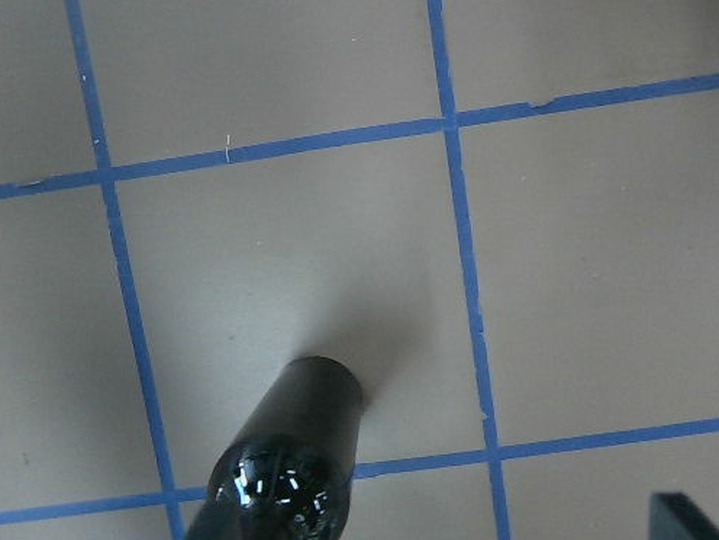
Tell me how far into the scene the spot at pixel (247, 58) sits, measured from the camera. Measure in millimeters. roughly 452 mm
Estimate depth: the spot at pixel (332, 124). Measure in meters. roughly 0.454 m
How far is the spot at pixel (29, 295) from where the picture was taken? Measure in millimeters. roughly 490 mm
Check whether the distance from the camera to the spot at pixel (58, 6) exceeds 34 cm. yes
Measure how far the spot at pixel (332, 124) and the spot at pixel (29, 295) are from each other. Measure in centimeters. roughly 24.9 cm
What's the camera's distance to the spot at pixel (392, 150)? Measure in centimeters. roughly 45.4 cm
